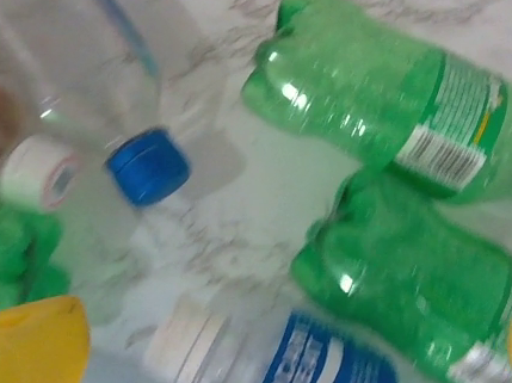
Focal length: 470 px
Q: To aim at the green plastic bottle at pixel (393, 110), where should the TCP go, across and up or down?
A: 1.4 inches to the right; 0.3 inches up.
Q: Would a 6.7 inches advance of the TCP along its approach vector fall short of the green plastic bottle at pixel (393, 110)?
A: No.
